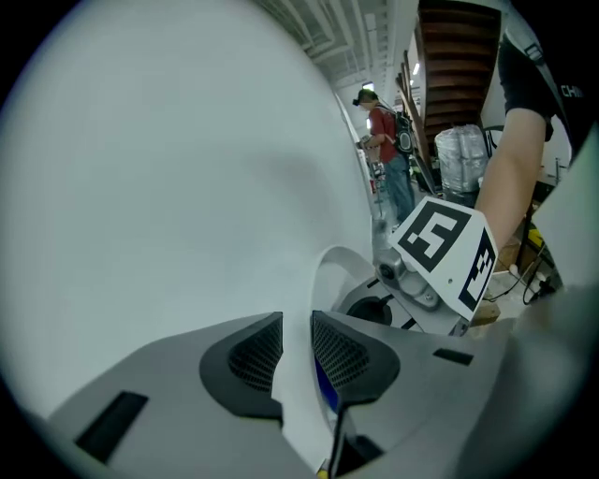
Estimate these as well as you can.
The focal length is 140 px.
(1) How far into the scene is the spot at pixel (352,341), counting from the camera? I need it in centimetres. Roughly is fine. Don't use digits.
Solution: Six centimetres
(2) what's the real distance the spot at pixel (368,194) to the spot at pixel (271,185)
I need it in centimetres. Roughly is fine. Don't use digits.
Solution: Two hundred two centimetres
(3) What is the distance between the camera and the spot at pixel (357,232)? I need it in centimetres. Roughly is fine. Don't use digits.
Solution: Eighty-four centimetres
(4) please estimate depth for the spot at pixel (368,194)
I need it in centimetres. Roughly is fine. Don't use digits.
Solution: One hundred eighty-six centimetres
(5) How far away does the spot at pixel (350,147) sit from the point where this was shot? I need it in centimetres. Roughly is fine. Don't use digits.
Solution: One hundred thirty-seven centimetres
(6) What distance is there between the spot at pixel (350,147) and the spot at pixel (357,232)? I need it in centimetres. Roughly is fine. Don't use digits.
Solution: One hundred fifteen centimetres
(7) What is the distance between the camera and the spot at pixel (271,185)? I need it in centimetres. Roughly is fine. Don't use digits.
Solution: Twenty-two centimetres
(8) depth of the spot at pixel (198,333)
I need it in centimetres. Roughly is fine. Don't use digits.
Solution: Six centimetres
